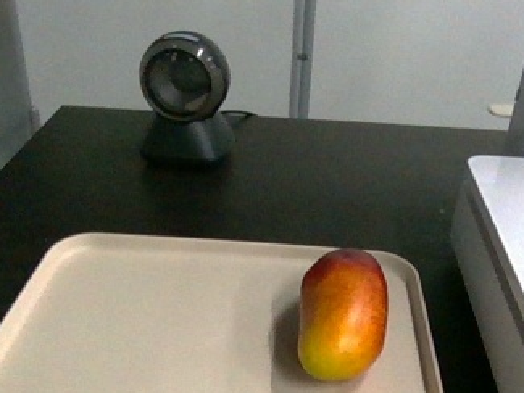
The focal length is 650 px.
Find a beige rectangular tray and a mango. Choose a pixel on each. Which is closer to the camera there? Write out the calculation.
Beige rectangular tray: pixel (165, 334), depth ≈ 46.6 cm
Mango: pixel (344, 297), depth ≈ 42.0 cm
Compare the depths: 42.0 < 46.6
Closer: mango
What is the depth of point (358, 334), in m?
0.41
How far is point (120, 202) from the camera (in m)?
0.62
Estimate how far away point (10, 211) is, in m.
0.60
